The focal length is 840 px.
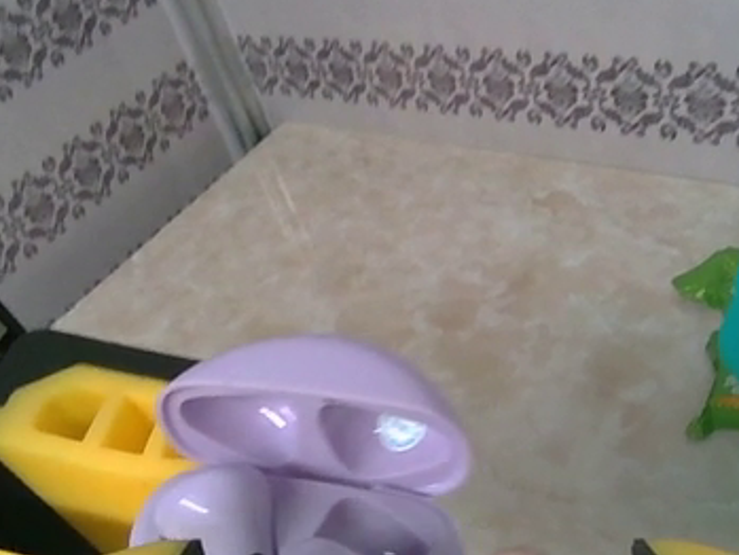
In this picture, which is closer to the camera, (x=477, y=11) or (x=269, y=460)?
(x=269, y=460)

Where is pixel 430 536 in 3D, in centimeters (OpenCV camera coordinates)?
(0.9, 3.6, 11.7)

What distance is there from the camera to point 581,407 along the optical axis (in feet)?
1.711

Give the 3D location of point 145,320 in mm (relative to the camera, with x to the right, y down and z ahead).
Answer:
(-193, 37, 729)

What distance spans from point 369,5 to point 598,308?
0.350m

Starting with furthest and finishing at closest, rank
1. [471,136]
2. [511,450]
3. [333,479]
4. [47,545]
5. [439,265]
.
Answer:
[471,136]
[439,265]
[511,450]
[47,545]
[333,479]

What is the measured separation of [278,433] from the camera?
0.126m

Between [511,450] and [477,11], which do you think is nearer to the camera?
[511,450]

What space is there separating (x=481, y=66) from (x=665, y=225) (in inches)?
8.34

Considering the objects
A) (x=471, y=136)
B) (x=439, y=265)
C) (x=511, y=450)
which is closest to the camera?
(x=511, y=450)

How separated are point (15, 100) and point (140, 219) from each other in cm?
17.8

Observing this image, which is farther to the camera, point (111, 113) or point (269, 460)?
point (111, 113)

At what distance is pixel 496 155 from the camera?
762mm

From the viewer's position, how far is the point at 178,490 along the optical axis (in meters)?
0.120

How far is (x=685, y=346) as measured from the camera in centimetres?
53.2

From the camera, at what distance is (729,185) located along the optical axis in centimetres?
63.8

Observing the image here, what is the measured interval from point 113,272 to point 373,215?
29.4cm

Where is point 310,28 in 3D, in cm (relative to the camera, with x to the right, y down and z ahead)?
(-5.7, -24.2, 81.1)

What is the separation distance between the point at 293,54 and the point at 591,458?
532 mm

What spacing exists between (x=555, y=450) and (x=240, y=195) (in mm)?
456

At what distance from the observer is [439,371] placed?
22.86 inches

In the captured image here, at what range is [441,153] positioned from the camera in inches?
31.20

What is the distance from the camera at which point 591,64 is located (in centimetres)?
64.5
